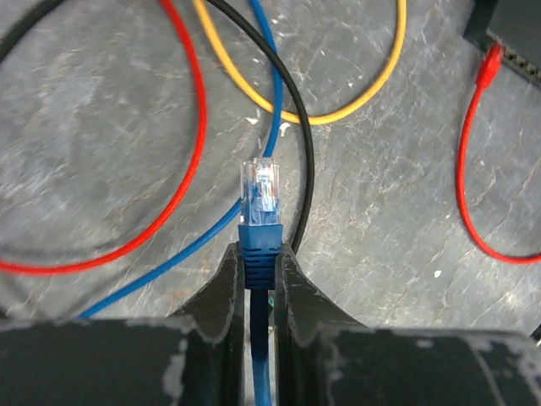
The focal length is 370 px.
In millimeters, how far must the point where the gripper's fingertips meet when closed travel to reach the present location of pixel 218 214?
127

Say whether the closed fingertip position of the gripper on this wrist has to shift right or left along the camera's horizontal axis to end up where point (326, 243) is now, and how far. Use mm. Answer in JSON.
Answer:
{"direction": "right", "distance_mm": 50}

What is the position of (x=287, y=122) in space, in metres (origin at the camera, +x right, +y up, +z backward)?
(0.013, 0.061, -0.278)

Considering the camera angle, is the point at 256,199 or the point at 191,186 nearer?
the point at 256,199

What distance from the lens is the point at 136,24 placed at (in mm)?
235

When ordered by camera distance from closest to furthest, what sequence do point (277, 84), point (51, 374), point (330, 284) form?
point (51, 374), point (277, 84), point (330, 284)

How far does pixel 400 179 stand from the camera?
0.316 metres

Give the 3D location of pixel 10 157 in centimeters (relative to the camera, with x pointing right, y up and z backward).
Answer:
(-16.2, 2.8, -22.5)

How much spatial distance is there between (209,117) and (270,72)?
0.056 meters

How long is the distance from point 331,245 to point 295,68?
0.470 feet

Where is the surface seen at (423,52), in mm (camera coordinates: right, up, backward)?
(127, 126, -304)

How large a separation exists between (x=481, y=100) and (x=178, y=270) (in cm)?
30.1

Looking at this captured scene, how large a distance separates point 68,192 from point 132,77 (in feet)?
0.284

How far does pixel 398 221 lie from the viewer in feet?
1.057

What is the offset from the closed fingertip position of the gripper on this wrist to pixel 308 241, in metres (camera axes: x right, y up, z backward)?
(0.035, -0.012, -0.148)

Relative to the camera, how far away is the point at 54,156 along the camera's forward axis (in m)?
0.232

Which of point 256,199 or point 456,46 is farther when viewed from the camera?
point 456,46

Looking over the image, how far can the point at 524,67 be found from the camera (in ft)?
1.056

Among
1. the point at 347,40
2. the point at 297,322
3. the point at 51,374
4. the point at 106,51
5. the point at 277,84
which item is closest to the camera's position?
the point at 51,374

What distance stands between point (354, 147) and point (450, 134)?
9.8 centimetres

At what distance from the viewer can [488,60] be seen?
12.20 inches

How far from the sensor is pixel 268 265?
11.8 cm

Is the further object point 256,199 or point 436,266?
point 436,266

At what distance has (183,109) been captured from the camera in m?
0.252

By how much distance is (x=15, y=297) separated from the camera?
0.237m

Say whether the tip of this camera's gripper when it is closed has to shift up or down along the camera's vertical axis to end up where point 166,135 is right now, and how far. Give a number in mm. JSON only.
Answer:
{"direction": "up", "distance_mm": 65}

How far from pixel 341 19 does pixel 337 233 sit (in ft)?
0.546
